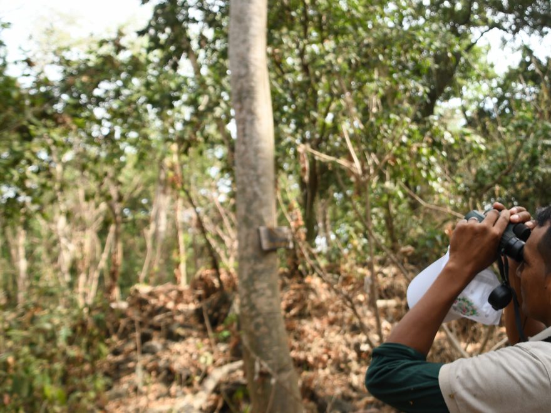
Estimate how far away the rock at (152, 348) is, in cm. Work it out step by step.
Edges: (142, 345), (163, 348)
Physical span ≈ 33.6 cm
Apparent span = √((163 - 142)² + (348 - 345)²) = 21 px
Focal length ≈ 540 px
Depth = focal length · physical span / apparent span = 540 · 33.6 / 21 = 864.0 cm
